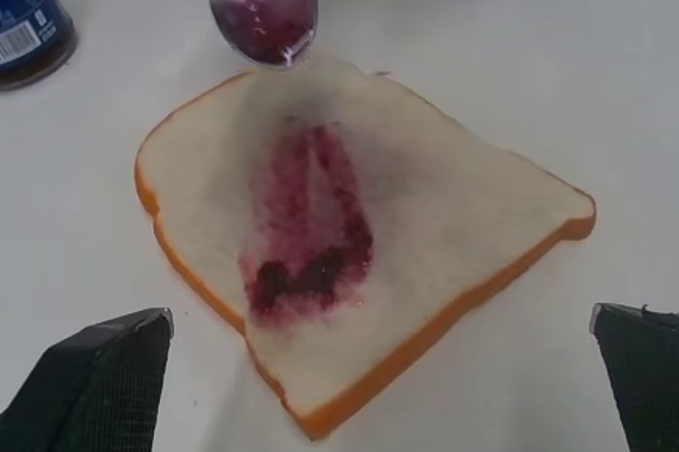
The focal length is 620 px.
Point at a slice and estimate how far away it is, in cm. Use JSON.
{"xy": [328, 208], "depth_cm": 19.9}
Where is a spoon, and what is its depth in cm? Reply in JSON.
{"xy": [283, 13], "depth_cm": 18.1}
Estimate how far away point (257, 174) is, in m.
0.21
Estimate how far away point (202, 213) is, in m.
0.21
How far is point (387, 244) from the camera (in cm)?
18.9
